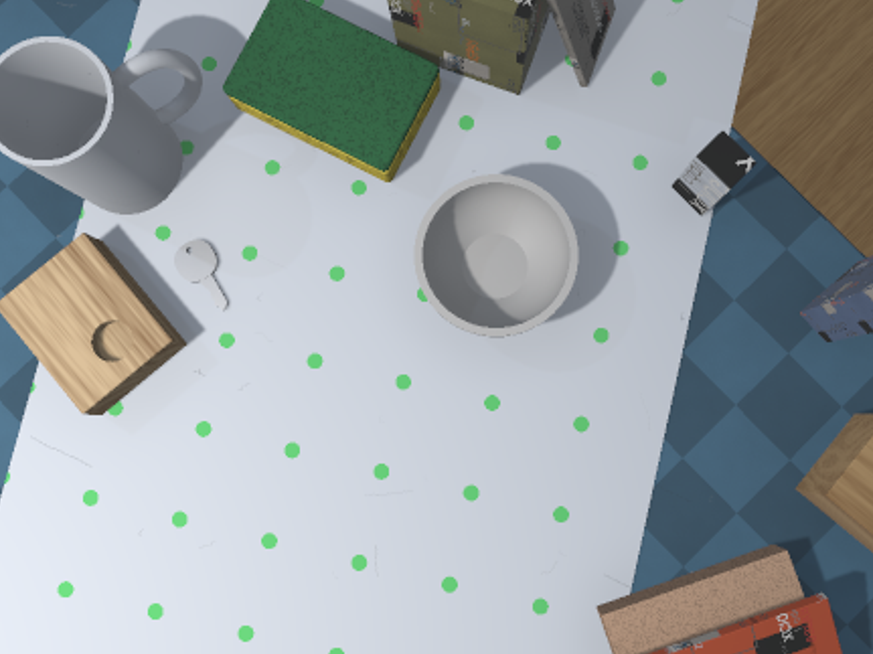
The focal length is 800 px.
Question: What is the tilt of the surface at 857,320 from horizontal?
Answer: 90°.

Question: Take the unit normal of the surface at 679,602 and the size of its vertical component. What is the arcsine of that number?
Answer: 89°.

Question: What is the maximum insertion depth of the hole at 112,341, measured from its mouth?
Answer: 0.3 in.

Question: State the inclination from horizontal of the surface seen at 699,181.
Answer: 90°.

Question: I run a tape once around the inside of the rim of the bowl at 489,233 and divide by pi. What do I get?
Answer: 3.3 in.

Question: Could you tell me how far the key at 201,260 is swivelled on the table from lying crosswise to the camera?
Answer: 59°.

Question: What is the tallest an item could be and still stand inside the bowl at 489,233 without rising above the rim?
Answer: 1.3 in.

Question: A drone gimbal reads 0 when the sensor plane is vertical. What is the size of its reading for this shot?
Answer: 83°.

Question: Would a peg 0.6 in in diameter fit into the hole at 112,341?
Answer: Yes.

